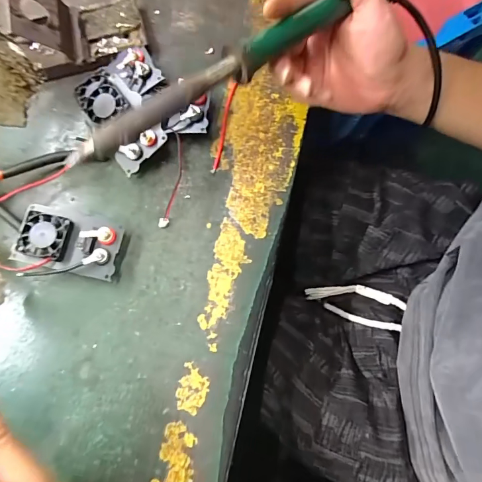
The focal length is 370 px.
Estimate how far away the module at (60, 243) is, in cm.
34.7
